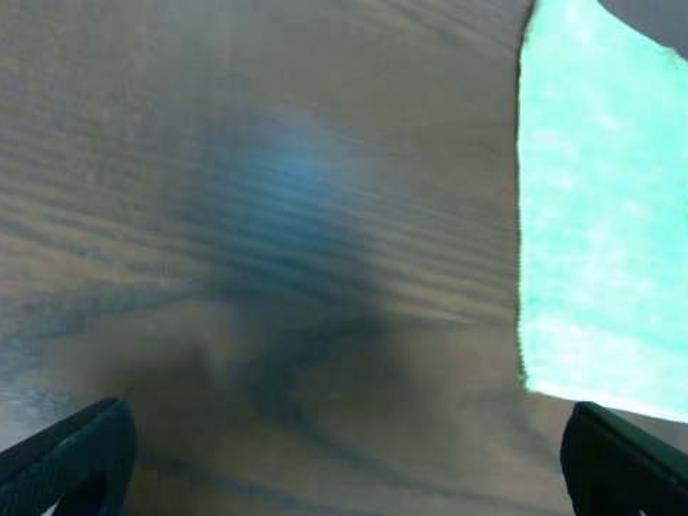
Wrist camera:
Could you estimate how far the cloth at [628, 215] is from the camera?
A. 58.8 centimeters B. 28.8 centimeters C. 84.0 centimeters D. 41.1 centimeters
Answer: B
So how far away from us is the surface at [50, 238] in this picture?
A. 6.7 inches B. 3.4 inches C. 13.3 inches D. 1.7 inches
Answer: A
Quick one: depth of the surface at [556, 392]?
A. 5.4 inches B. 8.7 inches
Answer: B
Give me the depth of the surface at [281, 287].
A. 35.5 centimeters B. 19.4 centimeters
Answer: B
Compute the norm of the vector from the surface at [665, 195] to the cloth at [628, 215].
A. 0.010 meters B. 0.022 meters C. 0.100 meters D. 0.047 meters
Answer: D
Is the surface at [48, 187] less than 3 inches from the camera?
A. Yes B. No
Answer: B
